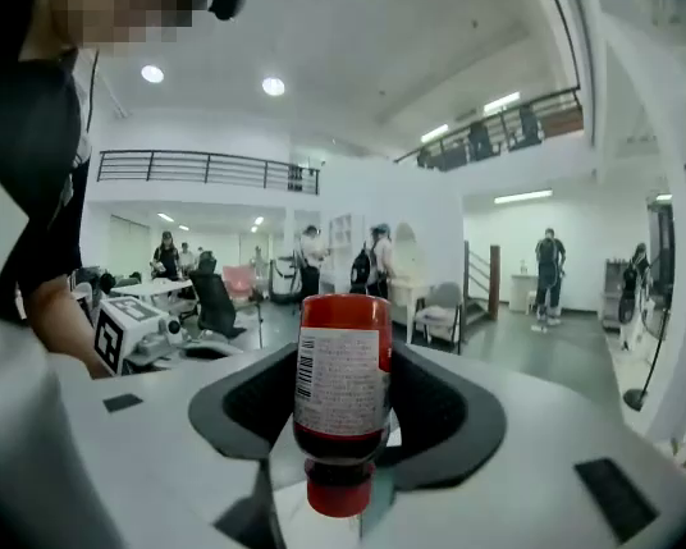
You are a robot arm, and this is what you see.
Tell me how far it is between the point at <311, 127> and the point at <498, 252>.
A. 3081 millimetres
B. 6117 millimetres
B
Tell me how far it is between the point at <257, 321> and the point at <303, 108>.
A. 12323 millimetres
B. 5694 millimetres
B
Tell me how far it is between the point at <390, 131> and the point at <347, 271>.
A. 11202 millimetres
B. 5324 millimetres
B
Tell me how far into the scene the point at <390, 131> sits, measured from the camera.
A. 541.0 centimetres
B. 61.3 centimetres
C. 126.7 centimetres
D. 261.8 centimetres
A
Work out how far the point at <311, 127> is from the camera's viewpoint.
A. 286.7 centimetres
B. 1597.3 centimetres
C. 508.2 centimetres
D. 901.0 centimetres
C
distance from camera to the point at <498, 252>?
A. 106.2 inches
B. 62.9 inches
A
